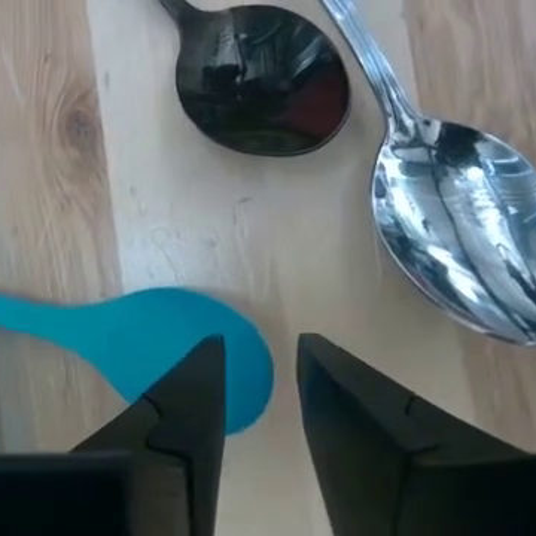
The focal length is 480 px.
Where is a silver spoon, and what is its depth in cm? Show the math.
Position in the image: (474, 225)
Opposite edges: (381, 234), (477, 131)
Size in pixels = √((477 − 381)² + (234 − 131)²) = 141 px
Real size ≈ 3.2 cm
Distance from the camera = focal length × real size / size in pixels = 480 × 3.2 / 141 = 10.9 cm
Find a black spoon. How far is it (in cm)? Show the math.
Position in the image: (261, 73)
Opposite edges: (175, 74), (349, 86)
Size in pixels = √((349 − 175)² + (86 − 74)²) = 174 px
Real size ≈ 4.4 cm
Distance from the camera = focal length × real size / size in pixels = 480 × 4.4 / 174 = 12.1 cm
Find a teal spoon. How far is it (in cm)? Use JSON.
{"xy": [133, 334], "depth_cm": 13.6}
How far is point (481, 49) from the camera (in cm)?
12.5
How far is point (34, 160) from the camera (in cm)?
14.2
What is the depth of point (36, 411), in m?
0.141
